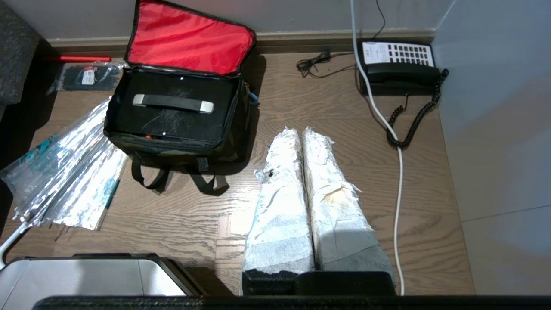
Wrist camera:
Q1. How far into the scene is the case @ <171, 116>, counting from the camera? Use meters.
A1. Around 0.652 meters.

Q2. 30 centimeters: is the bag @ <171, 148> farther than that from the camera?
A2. Yep

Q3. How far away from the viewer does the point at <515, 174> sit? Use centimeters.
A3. Close to 51.4 centimeters.

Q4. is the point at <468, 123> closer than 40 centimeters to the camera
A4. Nope

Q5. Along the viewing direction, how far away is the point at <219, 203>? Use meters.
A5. Close to 0.734 meters.

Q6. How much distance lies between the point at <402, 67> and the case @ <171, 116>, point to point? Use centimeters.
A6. approx 61.0 centimeters

